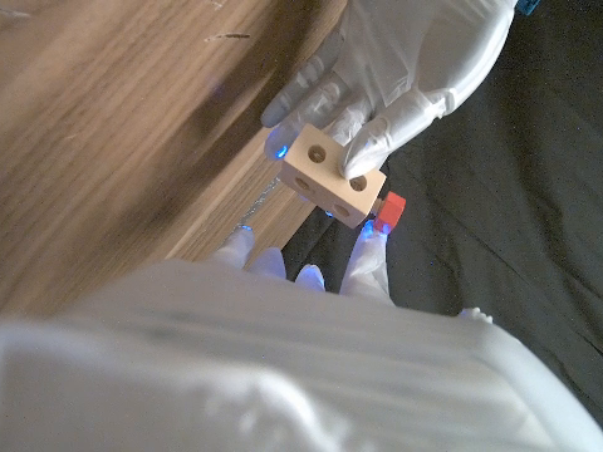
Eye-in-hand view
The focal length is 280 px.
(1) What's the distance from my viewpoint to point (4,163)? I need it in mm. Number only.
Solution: 145
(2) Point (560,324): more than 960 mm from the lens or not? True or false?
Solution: false
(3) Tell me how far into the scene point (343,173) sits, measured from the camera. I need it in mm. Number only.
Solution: 179
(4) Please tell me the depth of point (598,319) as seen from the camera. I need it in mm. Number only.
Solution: 535
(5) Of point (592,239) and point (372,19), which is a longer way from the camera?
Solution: point (592,239)
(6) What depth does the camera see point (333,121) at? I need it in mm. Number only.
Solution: 225
